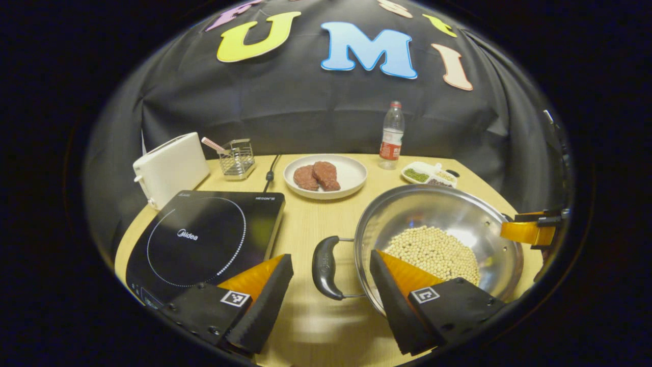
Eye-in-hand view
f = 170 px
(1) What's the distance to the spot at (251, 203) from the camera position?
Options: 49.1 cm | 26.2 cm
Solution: 26.2 cm
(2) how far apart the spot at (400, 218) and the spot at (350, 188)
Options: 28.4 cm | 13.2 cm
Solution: 13.2 cm
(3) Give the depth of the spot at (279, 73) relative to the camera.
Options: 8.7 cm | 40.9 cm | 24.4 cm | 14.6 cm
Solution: 40.9 cm
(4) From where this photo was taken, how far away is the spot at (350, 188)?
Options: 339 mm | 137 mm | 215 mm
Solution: 339 mm
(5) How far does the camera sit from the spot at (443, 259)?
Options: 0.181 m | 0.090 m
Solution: 0.181 m
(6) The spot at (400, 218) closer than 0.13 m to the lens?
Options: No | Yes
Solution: No
